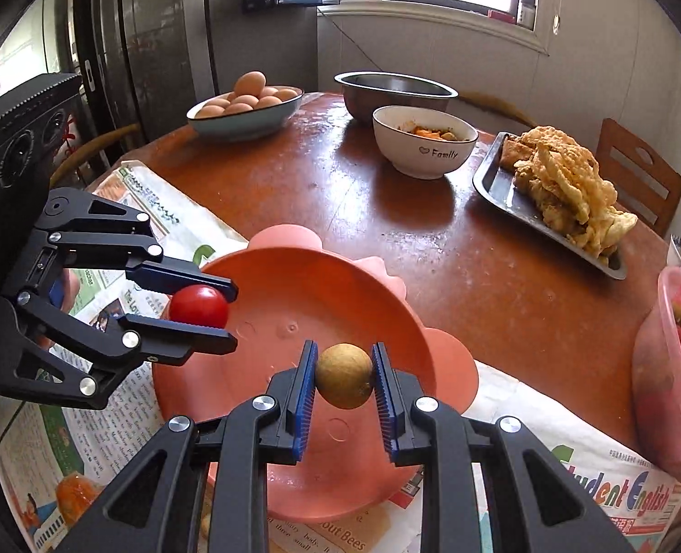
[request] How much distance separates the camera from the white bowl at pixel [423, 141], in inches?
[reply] 8.8 in
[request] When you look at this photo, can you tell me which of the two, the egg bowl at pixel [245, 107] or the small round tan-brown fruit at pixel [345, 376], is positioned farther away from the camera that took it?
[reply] The egg bowl
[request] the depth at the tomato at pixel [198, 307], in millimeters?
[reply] 115 mm
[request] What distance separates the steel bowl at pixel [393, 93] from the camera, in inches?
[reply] 11.4 in
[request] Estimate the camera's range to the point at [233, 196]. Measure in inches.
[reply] 10.1 in
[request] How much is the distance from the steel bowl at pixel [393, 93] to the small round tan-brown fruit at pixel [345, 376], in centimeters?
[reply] 33.0 cm
